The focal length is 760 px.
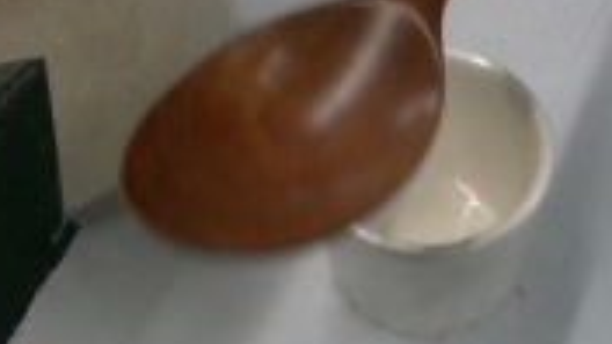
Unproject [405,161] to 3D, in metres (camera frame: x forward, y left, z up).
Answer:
(0.142, -0.018, 0.002)

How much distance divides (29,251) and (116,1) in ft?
0.401

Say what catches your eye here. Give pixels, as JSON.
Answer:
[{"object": "small white cup", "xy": [450, 213]}]

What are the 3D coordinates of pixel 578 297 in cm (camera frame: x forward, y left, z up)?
(24.1, -8.7, -4.0)

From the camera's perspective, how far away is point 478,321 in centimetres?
23.9

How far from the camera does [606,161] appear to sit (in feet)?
0.864

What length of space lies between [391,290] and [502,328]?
0.052 meters

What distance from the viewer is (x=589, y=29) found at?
292 millimetres

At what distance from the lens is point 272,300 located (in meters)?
0.254

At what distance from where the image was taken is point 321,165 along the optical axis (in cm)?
14.1

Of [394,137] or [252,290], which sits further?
[252,290]

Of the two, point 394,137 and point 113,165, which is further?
point 113,165

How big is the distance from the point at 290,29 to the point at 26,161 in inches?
2.65

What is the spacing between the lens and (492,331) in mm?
240

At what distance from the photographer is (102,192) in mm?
255

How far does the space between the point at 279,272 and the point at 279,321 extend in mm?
17

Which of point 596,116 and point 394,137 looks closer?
point 394,137

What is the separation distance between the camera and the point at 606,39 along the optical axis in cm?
28.9
